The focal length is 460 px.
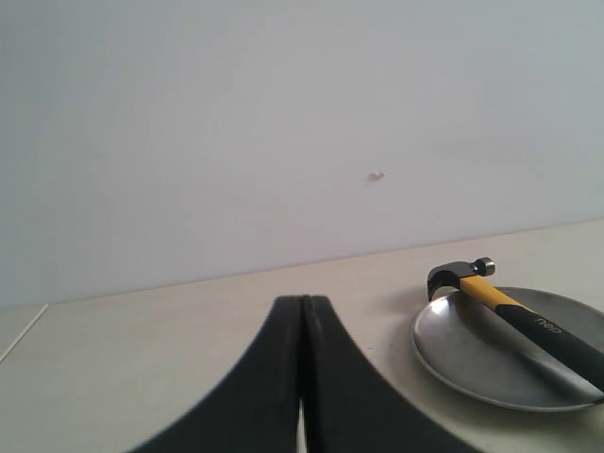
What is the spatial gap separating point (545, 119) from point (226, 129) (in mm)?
429

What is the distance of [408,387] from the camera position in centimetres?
42.9

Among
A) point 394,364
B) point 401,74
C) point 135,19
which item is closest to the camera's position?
point 394,364

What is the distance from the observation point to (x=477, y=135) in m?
0.638

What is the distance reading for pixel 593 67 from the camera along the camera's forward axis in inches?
24.18

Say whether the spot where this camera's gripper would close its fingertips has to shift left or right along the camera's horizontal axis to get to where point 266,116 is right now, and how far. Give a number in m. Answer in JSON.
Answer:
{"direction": "left", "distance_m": 0.046}

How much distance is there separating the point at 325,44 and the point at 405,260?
318mm

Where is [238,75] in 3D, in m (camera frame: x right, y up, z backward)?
(-0.078, 0.163, -0.586)

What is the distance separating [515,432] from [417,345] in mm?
115

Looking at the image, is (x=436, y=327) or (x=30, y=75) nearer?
(x=436, y=327)

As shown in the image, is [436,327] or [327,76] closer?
[436,327]

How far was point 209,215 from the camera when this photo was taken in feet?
2.154

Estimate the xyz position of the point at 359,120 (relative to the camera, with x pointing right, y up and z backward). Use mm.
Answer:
(78, 113, -619)

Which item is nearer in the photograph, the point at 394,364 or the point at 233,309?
the point at 394,364

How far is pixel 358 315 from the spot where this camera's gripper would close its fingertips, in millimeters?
450

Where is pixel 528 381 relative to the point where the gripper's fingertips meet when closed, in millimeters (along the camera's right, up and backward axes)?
(199, -124, -295)

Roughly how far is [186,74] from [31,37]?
18.1 cm

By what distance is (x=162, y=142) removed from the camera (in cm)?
61.2

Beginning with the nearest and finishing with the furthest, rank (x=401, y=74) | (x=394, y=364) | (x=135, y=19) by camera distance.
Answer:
(x=394, y=364) → (x=135, y=19) → (x=401, y=74)

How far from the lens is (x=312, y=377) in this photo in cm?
8.5

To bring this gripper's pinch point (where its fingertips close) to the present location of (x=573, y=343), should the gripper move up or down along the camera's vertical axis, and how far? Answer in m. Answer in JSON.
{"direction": "down", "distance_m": 0.083}

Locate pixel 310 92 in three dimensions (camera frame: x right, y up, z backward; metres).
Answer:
(0.014, 0.145, -0.601)

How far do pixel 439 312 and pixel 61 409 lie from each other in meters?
0.405

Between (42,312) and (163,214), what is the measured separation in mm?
231

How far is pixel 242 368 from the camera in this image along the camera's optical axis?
81mm

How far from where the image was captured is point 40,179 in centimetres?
62.1

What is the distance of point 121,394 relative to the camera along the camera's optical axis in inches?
18.86
